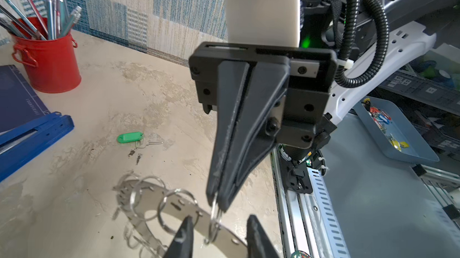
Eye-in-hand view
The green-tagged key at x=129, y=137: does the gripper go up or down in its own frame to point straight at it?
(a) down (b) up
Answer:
a
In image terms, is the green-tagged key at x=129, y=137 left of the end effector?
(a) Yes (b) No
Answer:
a
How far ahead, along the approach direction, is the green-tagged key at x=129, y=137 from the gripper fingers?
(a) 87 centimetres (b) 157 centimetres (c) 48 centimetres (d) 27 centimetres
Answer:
d
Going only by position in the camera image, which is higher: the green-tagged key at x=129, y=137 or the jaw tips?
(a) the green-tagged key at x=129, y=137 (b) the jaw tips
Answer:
a
